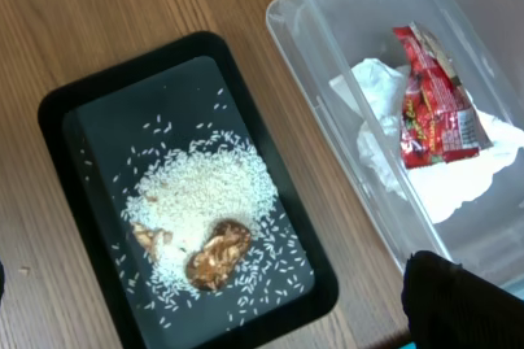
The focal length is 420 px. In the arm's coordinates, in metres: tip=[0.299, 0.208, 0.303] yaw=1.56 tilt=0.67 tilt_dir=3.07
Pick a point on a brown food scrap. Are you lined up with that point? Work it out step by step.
Brown food scrap: at (210, 266)
Going straight down, the gripper lands at: (188, 225)
Offset right in the picture ≈ 0.020 m
Offset up in the picture ≈ -0.036 m
Picture right, in the arm's axes = (cos(yaw), sin(yaw)) = (cos(1.56), sin(1.56)) = (0.011, 1.000)
Picture up, in the arm's axes = (-sin(yaw), cos(yaw)) = (-1.000, 0.011)
Move = offset right · picture right + offset up · picture up = 0.020 · (0.011, 1.000) + (-0.036) · (-1.000, 0.011) = (0.036, 0.020) m
Target = tip + move = (0.299, 0.208) + (0.036, 0.020) = (0.335, 0.228) m
Length of the move = √(0.036² + 0.020²) = 0.041 m
Lined up (within 0.02 m)? 0.041 ≥ 0.02, so no
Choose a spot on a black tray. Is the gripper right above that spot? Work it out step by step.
Black tray: at (182, 79)
Going straight down, the gripper lands at: (188, 225)
Offset right in the picture ≈ -0.009 m
Offset up in the picture ≈ 0.142 m
Picture right, in the arm's axes = (cos(yaw), sin(yaw)) = (cos(1.56), sin(1.56)) = (0.011, 1.000)
Picture up, in the arm's axes = (-sin(yaw), cos(yaw)) = (-1.000, 0.011)
Move = offset right · picture right + offset up · picture up = -0.009 · (0.011, 1.000) + 0.142 · (-1.000, 0.011) = (-0.142, -0.007) m
Target = tip + move = (0.299, 0.208) + (-0.142, -0.007) = (0.157, 0.201) m
Length of the move = √((-0.142)² + (-0.007)²) = 0.142 m
Lined up (within 0.02 m)? 0.142 ≥ 0.02, so no
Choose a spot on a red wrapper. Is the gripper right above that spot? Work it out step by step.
Red wrapper: at (441, 136)
Going straight down, the gripper lands at: (188, 225)
Offset right in the picture ≈ 0.215 m
Offset up in the picture ≈ 0.076 m
Picture right, in the arm's axes = (cos(yaw), sin(yaw)) = (cos(1.56), sin(1.56)) = (0.011, 1.000)
Picture up, in the arm's axes = (-sin(yaw), cos(yaw)) = (-1.000, 0.011)
Move = offset right · picture right + offset up · picture up = 0.215 · (0.011, 1.000) + 0.076 · (-1.000, 0.011) = (-0.074, 0.216) m
Target = tip + move = (0.299, 0.208) + (-0.074, 0.216) = (0.225, 0.424) m
Length of the move = √((-0.074)² + 0.216²) = 0.228 m
Lined up (within 0.02 m)? 0.228 ≥ 0.02, so no
